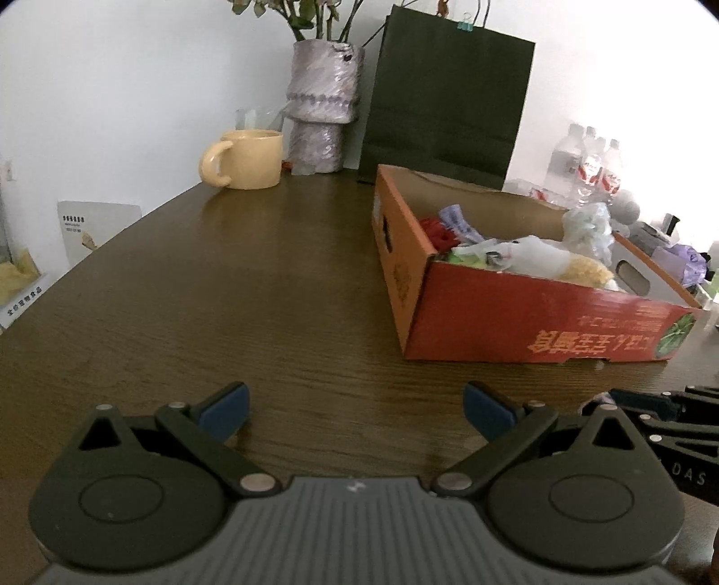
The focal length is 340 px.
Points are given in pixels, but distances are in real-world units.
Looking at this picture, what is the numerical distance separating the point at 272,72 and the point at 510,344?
0.67 m

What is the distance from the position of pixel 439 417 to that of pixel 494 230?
294mm

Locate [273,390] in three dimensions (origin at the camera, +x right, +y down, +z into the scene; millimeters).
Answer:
(-46, 48, 175)

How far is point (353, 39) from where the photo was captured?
1.651 ft

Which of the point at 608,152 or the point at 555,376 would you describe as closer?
the point at 555,376

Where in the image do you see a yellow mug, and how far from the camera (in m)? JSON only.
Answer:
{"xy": [245, 158], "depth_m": 0.416}

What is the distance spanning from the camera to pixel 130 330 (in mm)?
189

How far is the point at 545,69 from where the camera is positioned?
482mm

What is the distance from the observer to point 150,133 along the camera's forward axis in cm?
63.9

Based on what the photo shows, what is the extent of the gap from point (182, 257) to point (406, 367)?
0.22 metres

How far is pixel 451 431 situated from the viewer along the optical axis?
0.548 ft

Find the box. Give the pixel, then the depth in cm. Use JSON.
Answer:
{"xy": [517, 324], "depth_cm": 18.6}

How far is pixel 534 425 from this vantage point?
78 mm

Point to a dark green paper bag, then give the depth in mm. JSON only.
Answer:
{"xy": [450, 99], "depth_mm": 466}

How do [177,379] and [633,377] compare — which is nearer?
[177,379]

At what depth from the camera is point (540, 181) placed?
0.62 m

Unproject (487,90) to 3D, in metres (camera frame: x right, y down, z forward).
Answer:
(0.215, -0.349, 0.446)

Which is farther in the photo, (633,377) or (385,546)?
(633,377)

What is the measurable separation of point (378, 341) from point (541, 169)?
627 millimetres

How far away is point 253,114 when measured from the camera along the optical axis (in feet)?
1.57
